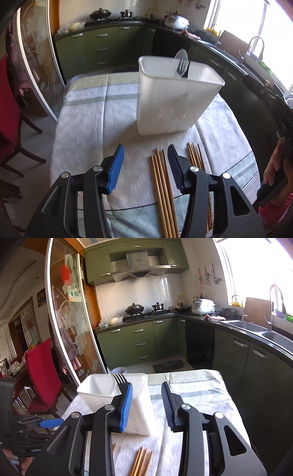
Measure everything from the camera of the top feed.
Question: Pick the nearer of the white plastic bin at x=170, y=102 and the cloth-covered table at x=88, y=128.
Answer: The white plastic bin.

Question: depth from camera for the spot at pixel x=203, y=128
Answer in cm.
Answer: 28.8 cm.

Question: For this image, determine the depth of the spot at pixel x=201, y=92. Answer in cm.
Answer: 15.8 cm.

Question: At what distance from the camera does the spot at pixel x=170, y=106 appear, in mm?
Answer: 181 mm.

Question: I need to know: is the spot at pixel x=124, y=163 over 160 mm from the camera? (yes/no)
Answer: Yes.

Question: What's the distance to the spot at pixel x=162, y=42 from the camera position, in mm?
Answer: 1114 mm.

